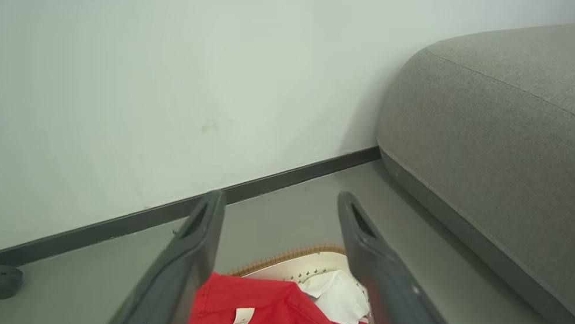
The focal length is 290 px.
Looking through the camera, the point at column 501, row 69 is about 447 millimeters away.
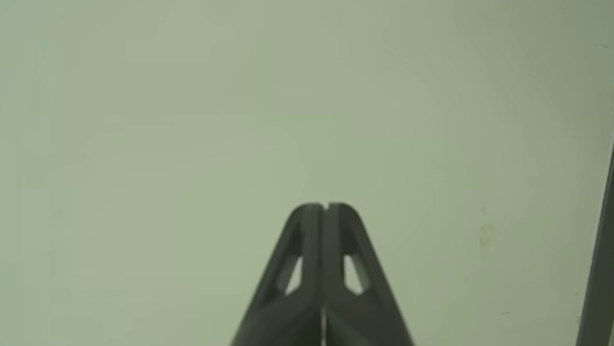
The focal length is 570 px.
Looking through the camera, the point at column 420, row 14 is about 606 millimeters away.
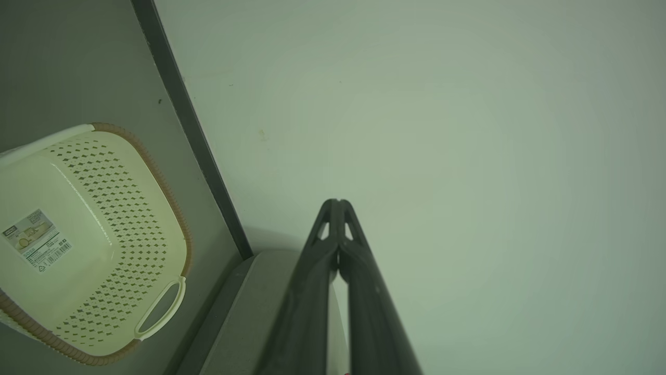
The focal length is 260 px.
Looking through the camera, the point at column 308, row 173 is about 688 millimeters away.
